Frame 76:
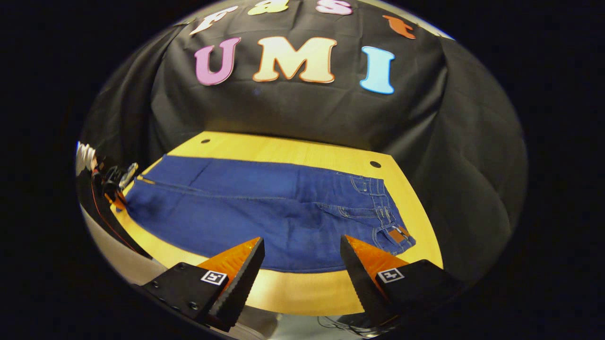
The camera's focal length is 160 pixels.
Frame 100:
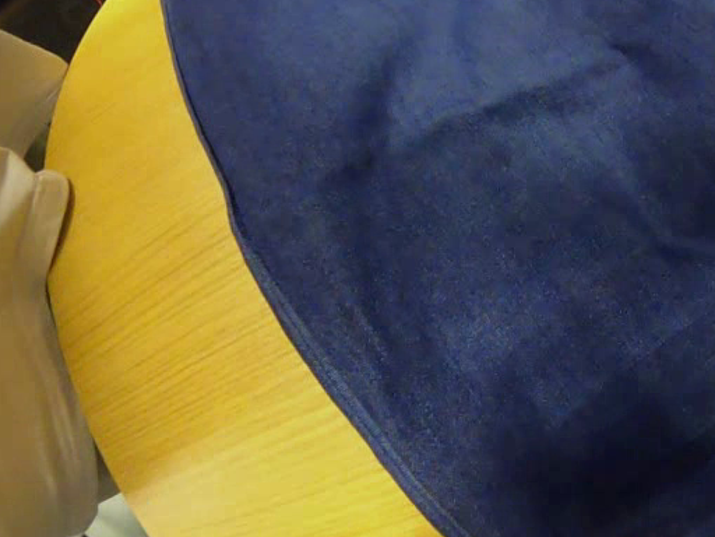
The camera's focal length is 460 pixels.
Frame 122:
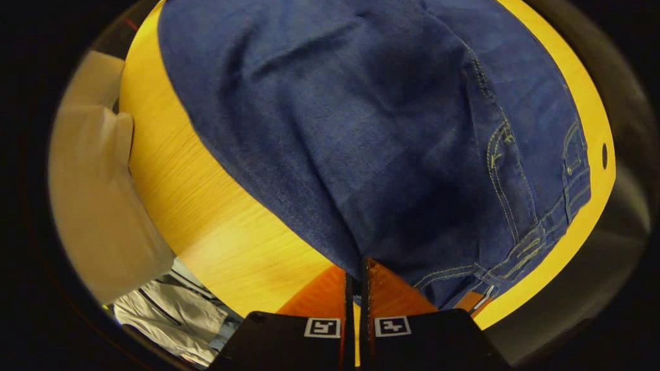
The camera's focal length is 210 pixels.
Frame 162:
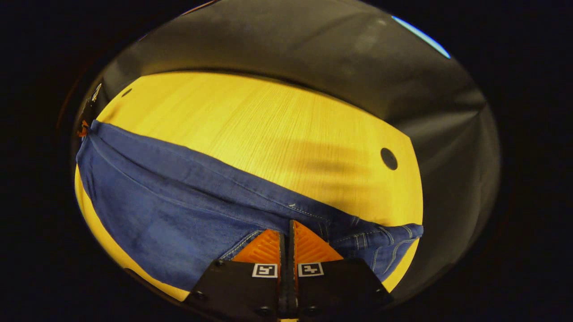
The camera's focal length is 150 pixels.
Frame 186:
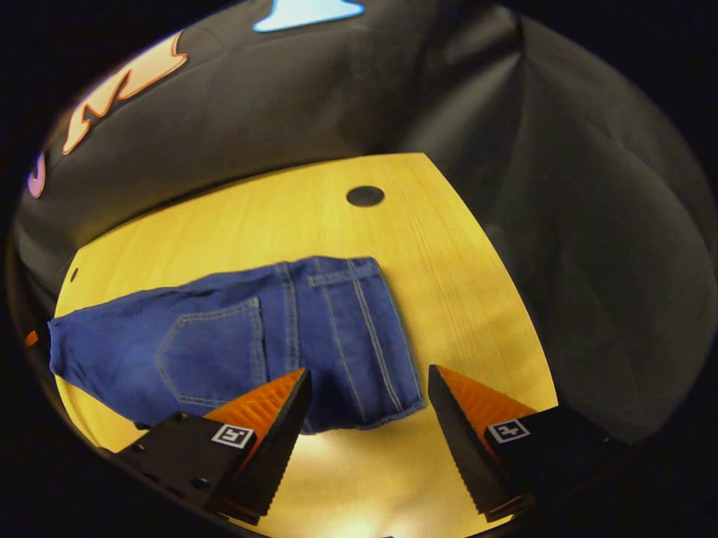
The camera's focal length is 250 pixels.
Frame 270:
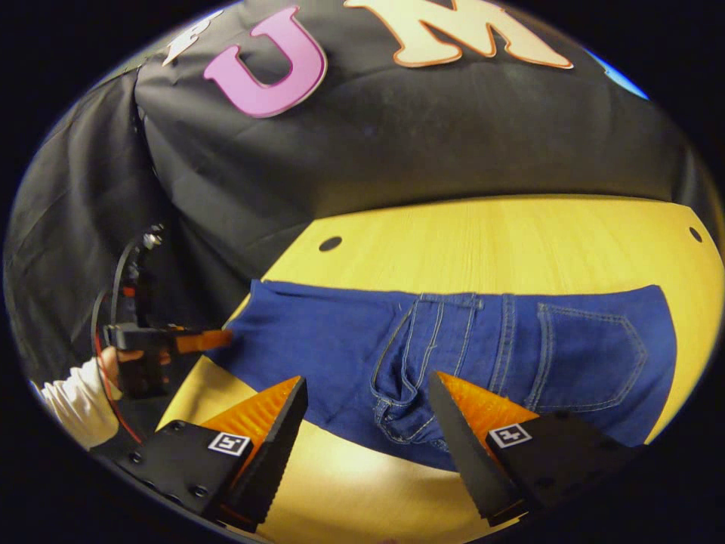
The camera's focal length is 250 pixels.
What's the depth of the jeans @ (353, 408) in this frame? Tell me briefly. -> Looks like 21.2 cm.
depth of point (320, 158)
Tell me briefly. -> I'd say 46.9 cm.
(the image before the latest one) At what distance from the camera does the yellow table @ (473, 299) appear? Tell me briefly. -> Roughly 21.0 cm.
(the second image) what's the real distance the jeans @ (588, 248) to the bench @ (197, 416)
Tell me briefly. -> Roughly 13.2 cm.
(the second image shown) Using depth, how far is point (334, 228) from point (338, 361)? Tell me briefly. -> Around 4.1 cm, point to point.
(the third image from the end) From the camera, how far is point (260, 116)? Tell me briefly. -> Point (260, 116) sits about 19.6 cm away.
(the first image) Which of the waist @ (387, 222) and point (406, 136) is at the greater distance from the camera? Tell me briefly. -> Point (406, 136) lies farther out.
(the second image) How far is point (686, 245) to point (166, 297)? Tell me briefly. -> Somewhere around 16.0 cm.
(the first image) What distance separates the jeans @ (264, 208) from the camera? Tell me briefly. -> Approximately 33.6 cm.
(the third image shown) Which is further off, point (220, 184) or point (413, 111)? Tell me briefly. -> Point (220, 184) is the farther one.
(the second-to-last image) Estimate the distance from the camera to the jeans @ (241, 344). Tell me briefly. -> I'd estimate 17.0 cm.
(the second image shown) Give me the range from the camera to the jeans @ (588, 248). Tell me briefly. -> Close to 10.7 cm.
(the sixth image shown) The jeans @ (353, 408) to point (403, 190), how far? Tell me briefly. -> About 46.8 cm, straight-line.
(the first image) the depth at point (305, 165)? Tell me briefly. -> Its depth is about 50.7 cm.
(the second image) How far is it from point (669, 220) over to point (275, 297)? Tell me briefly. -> About 11.3 cm.
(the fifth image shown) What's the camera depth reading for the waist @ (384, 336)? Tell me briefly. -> Around 17.1 cm.
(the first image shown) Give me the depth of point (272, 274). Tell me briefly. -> It's roughly 20.5 cm from the lens.
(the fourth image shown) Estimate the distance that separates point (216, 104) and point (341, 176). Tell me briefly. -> I get 22.7 cm.
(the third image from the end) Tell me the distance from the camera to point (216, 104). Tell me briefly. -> Roughly 19.1 cm.
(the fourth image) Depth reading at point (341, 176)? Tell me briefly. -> Close to 18.5 cm.
